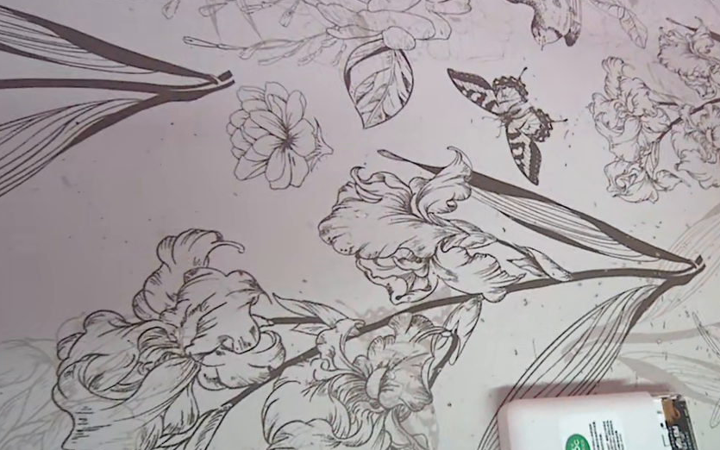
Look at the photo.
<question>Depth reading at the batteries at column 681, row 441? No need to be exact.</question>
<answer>31 centimetres.</answer>
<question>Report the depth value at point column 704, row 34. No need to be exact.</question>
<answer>50 centimetres.</answer>
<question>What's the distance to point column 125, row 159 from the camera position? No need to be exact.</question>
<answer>33 centimetres.</answer>
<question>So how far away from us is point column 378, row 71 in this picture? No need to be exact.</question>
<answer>39 centimetres.</answer>
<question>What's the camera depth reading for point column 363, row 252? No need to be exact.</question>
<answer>34 centimetres.</answer>
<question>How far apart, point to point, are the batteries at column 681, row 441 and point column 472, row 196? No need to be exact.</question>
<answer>19 centimetres.</answer>
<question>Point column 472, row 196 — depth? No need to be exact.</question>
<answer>37 centimetres.</answer>
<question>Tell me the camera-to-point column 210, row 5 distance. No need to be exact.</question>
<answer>38 centimetres.</answer>
